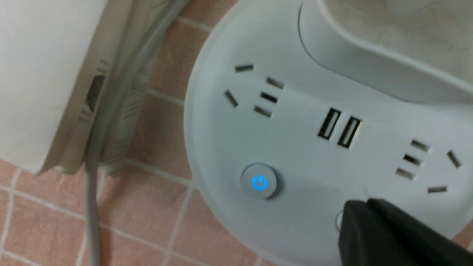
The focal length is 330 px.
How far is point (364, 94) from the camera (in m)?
0.135
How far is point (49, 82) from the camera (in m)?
0.142
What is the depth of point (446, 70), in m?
0.132
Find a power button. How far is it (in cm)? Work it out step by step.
Position in the image: (258, 176)
Opposite edges: (241, 181), (276, 181)
Size in pixels = 276 - 241 = 35 px
Physical size ≈ 1.5 cm
Depth = focal length * physical size / size in pixels = 330 * 1.5 / 35 = 14.1 cm
